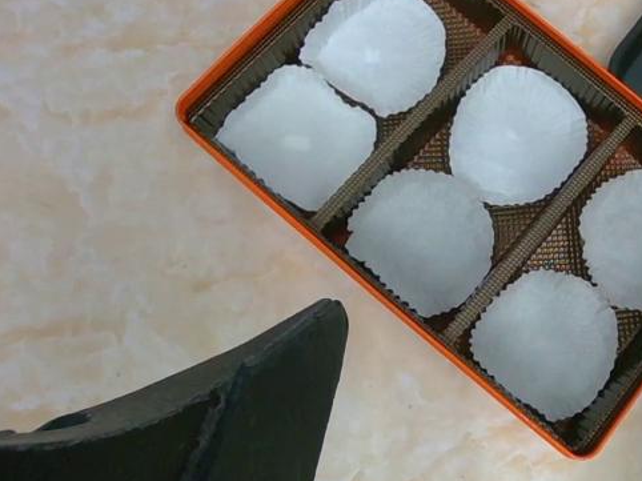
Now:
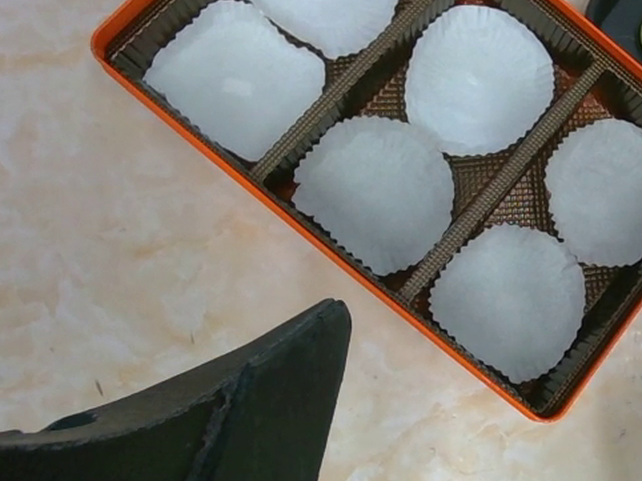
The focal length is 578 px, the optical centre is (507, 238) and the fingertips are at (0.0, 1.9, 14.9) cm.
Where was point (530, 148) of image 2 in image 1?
[565, 199]
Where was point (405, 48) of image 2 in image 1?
[450, 107]
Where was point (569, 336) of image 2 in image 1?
[602, 376]
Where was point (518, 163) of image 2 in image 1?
[554, 212]
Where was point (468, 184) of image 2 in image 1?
[506, 231]
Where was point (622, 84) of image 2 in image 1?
out of view
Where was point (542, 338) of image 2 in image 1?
[576, 377]
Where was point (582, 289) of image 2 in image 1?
[615, 332]
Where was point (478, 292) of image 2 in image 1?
[516, 333]
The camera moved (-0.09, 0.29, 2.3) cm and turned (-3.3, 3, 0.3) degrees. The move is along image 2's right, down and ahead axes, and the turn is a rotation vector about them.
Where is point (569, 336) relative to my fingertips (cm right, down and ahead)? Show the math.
In image 1: (602, 376)
Lens distortion: small
With the camera's turn undone = (602, 376) rotated by (3.3, -3, -0.3) degrees = (571, 340)
Parallax in y = 340 − 336 = 4 px, too small to triangulate
Depth by eye ≈ 35.0 cm
Right of the camera = (x − centre x) × depth ÷ focal length = (569 − 507) × 35.0 ÷ 578 = 3.8 cm
Down from the camera = (y − centre y) × depth ÷ focal length = (336 − 238) × 35.0 ÷ 578 = 5.9 cm
Offset = (right, down, depth) − fingertips = (3.8, 5.9, 35.0) − (0.0, 1.9, 14.9) = (3.8, 4.0, 20.1) cm
Would the fingertips close on that exact spot? no
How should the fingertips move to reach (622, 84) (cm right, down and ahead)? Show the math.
In image 1: out of view, so can't triangulate
Depth by eye ≈ 35.2 cm
Right of the camera = (x − centre x) × depth ÷ focal length = (622 − 507) × 35.2 ÷ 578 = 7.0 cm
Down from the camera = (y − centre y) × depth ÷ focal length = (84 − 238) × 35.2 ÷ 578 = -9.4 cm
Offset = (right, down, depth) − fingertips = (7.0, -9.4, 35.2) − (0.0, 1.9, 14.9) = (7.0, -11.3, 20.3) cm
Would the fingertips close on that exact spot? no
